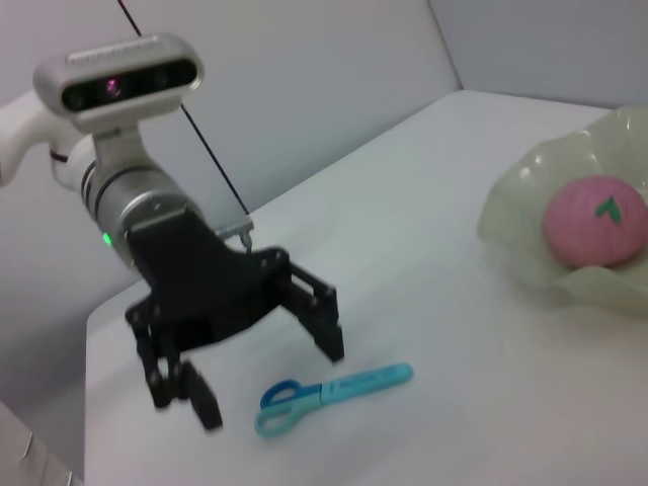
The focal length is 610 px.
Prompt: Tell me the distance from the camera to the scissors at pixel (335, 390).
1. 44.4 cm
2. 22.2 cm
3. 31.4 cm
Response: 1.

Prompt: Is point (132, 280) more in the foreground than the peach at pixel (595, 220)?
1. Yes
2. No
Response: 2.

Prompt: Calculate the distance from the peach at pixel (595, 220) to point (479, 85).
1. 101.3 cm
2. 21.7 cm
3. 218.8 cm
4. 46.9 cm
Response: 4.

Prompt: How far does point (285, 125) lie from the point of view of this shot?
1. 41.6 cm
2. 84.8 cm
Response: 2.

